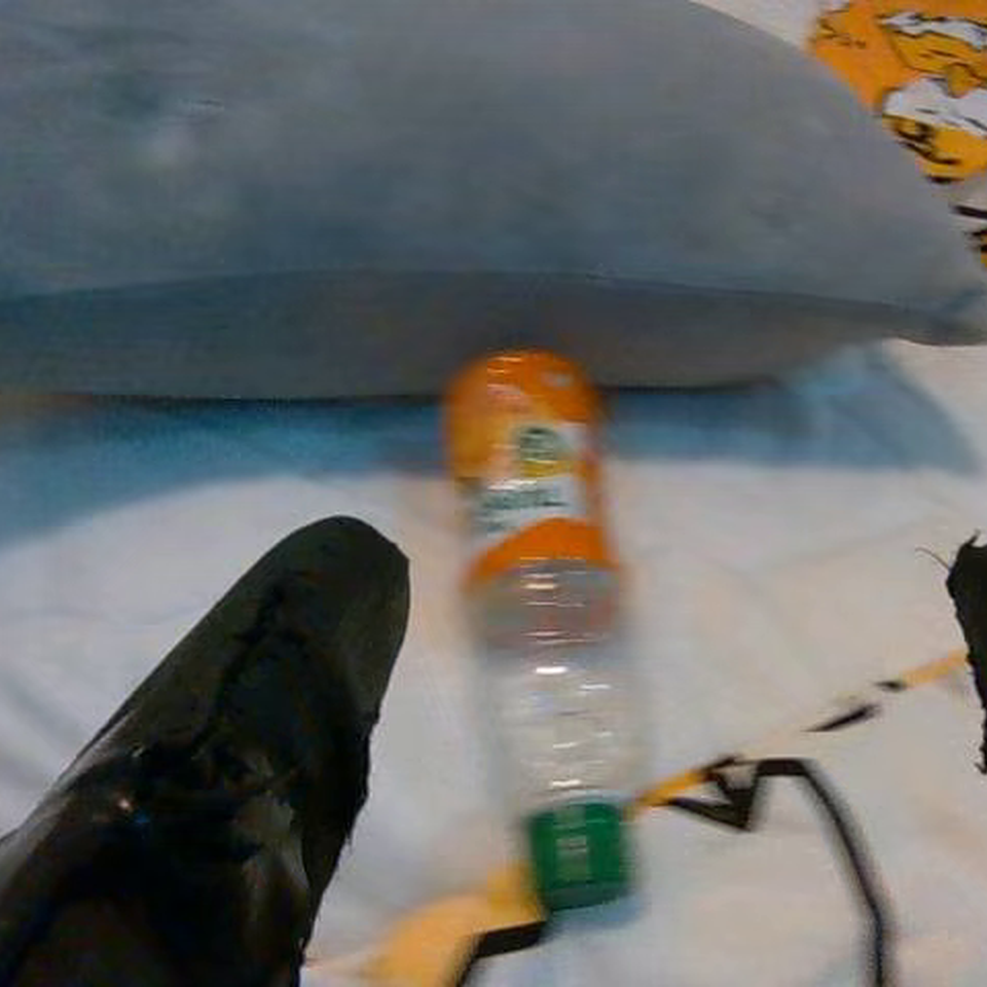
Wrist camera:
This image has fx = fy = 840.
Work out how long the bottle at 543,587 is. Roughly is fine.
179 mm
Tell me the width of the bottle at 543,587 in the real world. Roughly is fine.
46 mm
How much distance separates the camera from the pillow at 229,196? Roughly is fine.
250 mm
